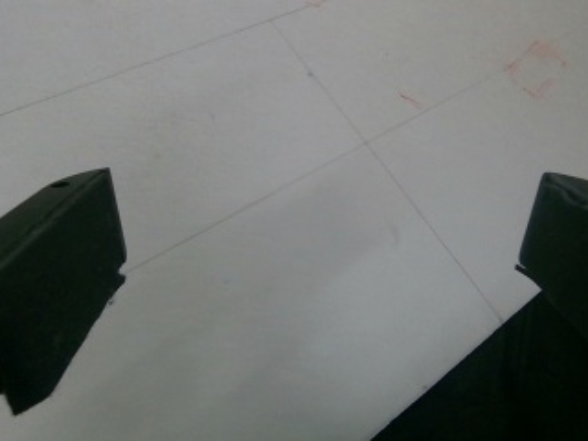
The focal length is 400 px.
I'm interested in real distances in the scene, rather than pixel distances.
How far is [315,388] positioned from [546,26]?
27.8 centimetres

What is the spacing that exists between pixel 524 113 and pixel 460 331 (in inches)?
5.56

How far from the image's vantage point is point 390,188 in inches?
7.84

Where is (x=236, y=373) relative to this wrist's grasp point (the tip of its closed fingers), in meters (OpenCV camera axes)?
(-0.028, 0.064, 0.048)

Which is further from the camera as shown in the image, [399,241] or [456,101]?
[456,101]

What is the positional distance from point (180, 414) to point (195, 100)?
14.1 centimetres

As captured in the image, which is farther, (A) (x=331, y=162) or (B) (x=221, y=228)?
(A) (x=331, y=162)

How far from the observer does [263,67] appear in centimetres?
21.3

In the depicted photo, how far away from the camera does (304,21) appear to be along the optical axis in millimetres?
230

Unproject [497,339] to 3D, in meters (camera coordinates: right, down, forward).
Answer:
(0.092, 0.054, 0.179)

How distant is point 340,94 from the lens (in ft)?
0.71

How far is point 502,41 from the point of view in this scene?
0.830ft

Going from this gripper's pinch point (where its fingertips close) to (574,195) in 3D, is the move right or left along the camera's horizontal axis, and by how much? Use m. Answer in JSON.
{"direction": "right", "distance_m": 0.046}

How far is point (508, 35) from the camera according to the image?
0.26 metres

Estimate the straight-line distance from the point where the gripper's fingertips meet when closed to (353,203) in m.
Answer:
0.09

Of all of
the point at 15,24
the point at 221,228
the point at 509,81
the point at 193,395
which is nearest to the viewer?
the point at 193,395

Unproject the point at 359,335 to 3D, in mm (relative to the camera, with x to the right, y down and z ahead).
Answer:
(28, 49, 169)

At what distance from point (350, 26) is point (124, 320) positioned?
0.20 meters

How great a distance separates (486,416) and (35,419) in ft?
0.57

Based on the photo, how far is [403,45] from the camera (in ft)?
0.78

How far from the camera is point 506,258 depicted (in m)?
0.20

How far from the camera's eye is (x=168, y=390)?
0.15 metres

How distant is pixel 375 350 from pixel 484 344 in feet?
0.17

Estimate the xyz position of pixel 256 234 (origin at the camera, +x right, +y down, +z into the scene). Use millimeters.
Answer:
(-17, 6, 178)

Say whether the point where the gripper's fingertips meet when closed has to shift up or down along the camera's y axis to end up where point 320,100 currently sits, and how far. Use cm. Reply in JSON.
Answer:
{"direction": "up", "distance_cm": 5.9}

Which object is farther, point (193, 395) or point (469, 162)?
point (469, 162)

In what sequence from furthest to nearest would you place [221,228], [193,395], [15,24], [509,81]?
1. [509,81]
2. [15,24]
3. [221,228]
4. [193,395]
